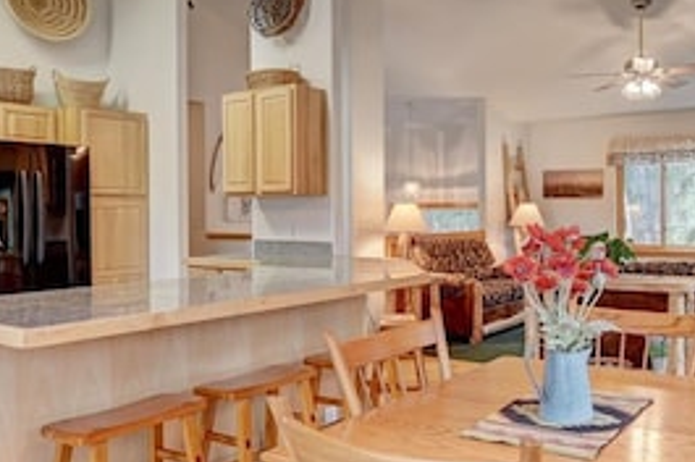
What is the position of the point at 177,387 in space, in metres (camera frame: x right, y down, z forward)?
(-0.61, 0.59, 2.89)

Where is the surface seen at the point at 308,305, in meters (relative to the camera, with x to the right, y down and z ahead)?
(-0.14, 0.34, 3.35)

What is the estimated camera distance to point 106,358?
268 cm

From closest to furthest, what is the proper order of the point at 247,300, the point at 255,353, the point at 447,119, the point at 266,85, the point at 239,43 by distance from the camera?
the point at 247,300 → the point at 255,353 → the point at 266,85 → the point at 239,43 → the point at 447,119

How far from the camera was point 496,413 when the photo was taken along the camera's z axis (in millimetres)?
1777

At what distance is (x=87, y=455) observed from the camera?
8.68ft

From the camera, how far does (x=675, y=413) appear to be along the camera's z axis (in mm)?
1708

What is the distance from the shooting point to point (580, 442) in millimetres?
1529

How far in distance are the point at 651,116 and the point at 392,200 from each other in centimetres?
332

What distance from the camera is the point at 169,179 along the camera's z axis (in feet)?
19.0

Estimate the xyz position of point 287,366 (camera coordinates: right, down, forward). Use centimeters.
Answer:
(-22, 57, 312)

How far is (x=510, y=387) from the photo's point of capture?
6.62ft

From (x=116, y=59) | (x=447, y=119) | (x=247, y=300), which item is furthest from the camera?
(x=447, y=119)

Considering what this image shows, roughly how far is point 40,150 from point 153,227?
1.02 meters

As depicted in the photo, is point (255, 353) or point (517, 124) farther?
point (517, 124)

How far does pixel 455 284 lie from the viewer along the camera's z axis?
6.67 meters

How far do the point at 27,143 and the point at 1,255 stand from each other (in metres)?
0.77

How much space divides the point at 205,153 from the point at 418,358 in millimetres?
5222

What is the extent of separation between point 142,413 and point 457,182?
262 inches

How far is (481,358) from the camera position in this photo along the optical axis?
598 cm

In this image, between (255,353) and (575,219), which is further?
(575,219)

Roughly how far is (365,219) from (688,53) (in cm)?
368

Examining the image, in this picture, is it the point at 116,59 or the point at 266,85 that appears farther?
the point at 116,59
